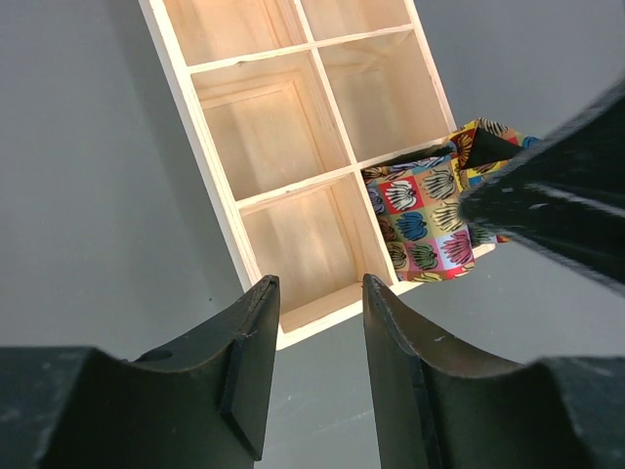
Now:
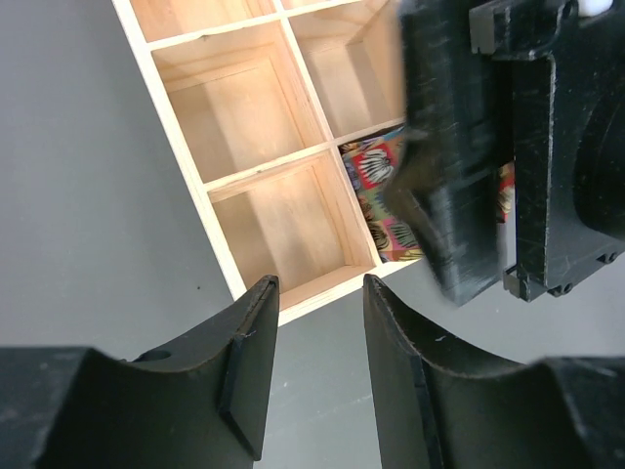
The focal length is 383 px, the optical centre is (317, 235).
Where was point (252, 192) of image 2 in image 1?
[272, 210]
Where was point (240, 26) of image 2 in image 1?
[274, 54]
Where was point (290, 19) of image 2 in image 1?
[319, 49]
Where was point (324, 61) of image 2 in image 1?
[342, 87]
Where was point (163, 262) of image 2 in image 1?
[185, 274]
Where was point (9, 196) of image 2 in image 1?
[39, 206]
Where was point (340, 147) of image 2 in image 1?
[363, 170]
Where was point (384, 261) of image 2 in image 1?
[399, 280]
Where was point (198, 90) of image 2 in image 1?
[225, 110]
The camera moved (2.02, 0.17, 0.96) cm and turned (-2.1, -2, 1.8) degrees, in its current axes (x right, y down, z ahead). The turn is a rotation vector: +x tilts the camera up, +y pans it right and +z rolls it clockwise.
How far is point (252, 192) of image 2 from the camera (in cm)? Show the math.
Same point in image 1: (272, 210)
Lens distortion: small
With the camera's turn undone = (272, 210) rotated by (2.1, 2, -1.8) degrees = (284, 197)
Shift in x = 284 − 252 = 32 px
Pixels from centre = 284 − 317 = -33 px
Depth = (focal length × move right − pixels from centre × move ahead) / shift = (383 × 2.02 − (-33) × 0.96) / 32 = (773.66 − (-31.68)) / 32 = 805.34 / 32 = 25.2 cm
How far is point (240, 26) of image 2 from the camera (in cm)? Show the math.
Same point in image 1: (274, 54)
Lens distortion: small
With the camera's turn undone = (274, 54) rotated by (2.1, 2, -1.8) degrees = (281, 38)
Shift in x = 281 − 240 = 41 px
Pixels from centre = 281 − 317 = -36 px
Depth = (focal length × move right − pixels from centre × move ahead) / shift = (383 × 2.02 − (-36) × 0.96) / 41 = (773.66 − (-34.56)) / 41 = 808.22 / 41 = 19.7 cm
